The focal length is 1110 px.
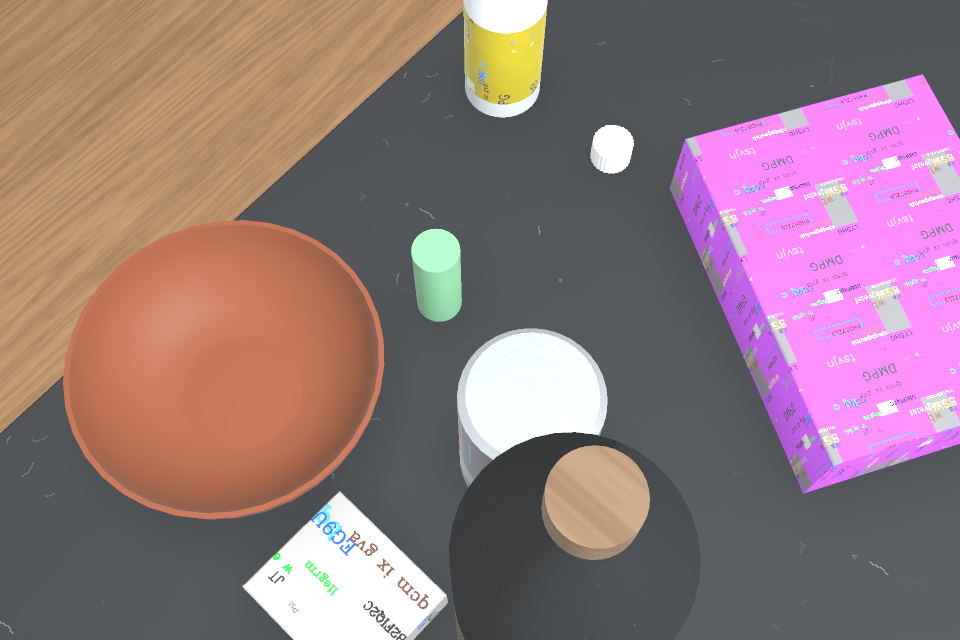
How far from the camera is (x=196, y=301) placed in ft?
2.18

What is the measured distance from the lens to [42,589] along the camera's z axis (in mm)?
610

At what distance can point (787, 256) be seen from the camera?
0.63 m

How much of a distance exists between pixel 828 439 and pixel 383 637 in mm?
255

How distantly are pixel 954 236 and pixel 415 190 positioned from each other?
1.065ft

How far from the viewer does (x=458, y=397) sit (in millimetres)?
543

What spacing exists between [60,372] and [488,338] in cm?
106.5

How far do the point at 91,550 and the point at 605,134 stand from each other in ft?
1.30

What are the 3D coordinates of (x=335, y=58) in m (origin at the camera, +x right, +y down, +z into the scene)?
(-0.231, -0.417, 1.766)

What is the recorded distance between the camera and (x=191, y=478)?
623 millimetres

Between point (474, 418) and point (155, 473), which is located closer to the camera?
point (474, 418)

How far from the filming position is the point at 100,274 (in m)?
1.61

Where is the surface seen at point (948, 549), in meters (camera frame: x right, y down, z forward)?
(0.263, 0.129, 0.621)

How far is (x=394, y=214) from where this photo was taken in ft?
2.31

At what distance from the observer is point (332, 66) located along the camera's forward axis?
69.28 inches

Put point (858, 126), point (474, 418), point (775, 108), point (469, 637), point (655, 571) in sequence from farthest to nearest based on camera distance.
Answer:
point (775, 108) → point (858, 126) → point (474, 418) → point (469, 637) → point (655, 571)

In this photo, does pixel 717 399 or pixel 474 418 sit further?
pixel 717 399
